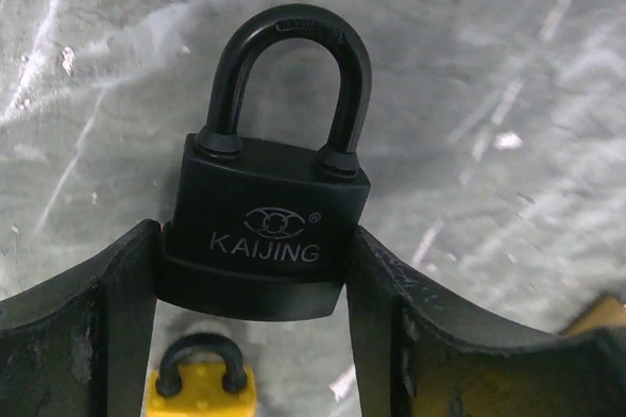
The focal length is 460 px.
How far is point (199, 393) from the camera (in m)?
0.185
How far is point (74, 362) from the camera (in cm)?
7.5
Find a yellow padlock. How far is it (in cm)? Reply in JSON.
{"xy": [200, 393], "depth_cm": 18.5}
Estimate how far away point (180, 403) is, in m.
0.180
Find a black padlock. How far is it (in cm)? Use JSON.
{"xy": [272, 196], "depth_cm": 12.0}
